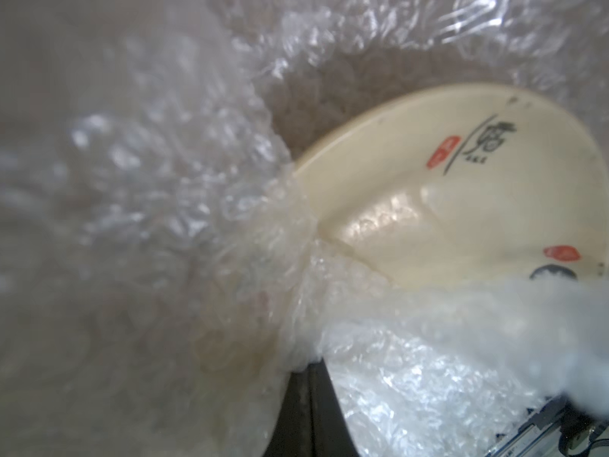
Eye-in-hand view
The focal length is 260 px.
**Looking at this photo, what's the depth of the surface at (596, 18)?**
10.3 cm

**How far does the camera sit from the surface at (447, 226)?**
10.3 cm

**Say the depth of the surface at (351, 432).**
10.8 cm

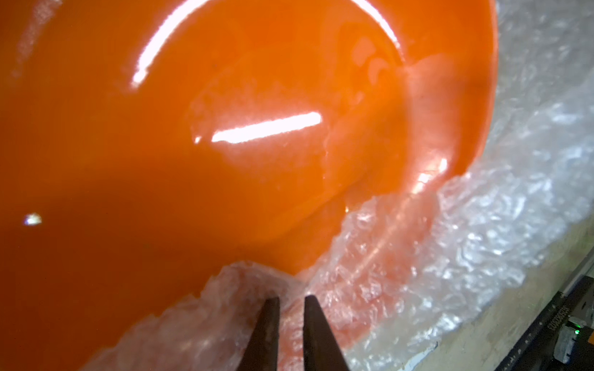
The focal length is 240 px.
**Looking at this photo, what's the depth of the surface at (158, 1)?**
6.4 cm

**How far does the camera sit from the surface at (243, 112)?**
8.0 cm

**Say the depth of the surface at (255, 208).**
9.1 cm

